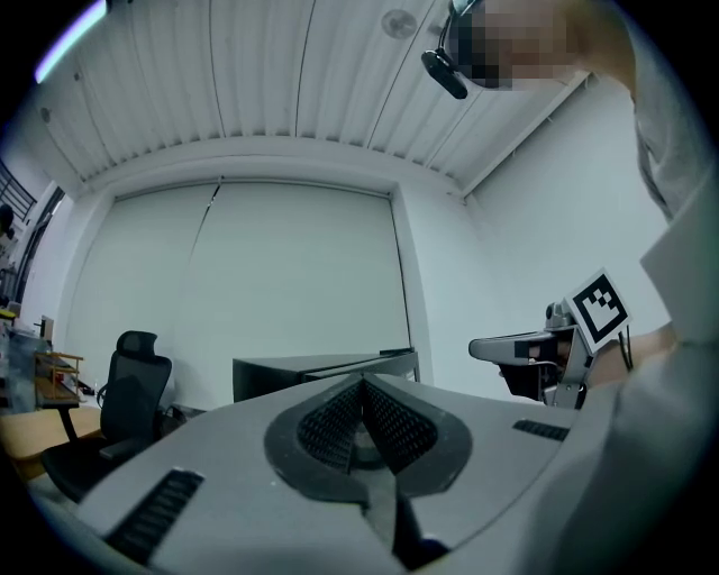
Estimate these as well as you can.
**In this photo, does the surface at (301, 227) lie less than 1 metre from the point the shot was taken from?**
No

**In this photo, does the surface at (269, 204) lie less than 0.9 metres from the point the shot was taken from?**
No

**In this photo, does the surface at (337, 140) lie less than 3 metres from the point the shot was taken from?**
Yes

